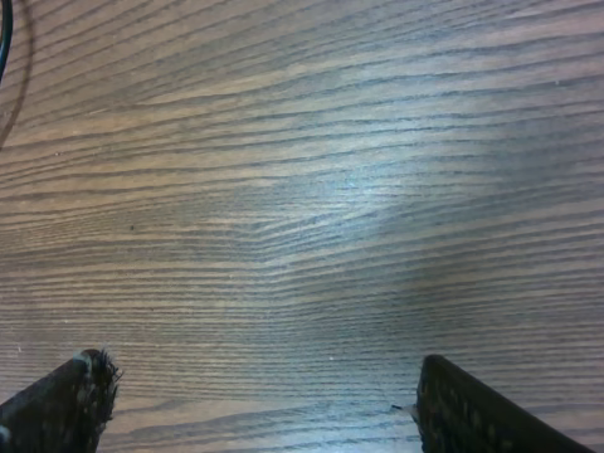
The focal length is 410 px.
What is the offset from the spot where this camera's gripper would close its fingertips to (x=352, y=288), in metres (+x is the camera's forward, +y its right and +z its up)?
(0.101, 0.031, 0.005)

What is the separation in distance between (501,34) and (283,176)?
0.365 ft

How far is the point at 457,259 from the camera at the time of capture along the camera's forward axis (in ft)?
0.61

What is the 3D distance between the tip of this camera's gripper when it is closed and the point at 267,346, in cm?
11.6

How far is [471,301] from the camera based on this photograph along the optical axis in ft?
0.61

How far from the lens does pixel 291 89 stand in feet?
0.65

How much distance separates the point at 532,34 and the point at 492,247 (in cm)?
9.0

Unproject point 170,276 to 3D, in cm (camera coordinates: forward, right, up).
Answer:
(21.7, -7.1, -2.7)

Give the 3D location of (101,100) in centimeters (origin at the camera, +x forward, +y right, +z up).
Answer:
(22.0, -11.3, 7.1)

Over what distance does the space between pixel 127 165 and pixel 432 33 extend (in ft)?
0.54

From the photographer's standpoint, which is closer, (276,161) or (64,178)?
(276,161)

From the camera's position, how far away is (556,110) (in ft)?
0.57

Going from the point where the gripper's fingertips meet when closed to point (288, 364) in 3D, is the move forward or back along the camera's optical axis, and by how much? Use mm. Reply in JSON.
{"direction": "forward", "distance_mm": 110}

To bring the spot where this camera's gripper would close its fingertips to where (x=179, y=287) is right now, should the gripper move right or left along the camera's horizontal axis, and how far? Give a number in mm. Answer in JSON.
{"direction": "left", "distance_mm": 59}

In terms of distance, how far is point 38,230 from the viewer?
0.768ft

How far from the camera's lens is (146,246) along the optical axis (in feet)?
0.72

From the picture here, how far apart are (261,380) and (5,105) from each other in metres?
0.22

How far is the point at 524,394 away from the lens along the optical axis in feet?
0.60

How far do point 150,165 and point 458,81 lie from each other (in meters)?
0.16

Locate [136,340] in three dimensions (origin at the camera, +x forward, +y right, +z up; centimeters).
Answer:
(22.3, -9.3, -6.4)

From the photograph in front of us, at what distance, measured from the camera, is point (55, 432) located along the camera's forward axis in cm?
6.5

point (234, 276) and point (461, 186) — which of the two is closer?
point (461, 186)

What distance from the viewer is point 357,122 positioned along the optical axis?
19.1 cm

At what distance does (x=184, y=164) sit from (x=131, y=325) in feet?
0.31

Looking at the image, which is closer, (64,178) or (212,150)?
(212,150)
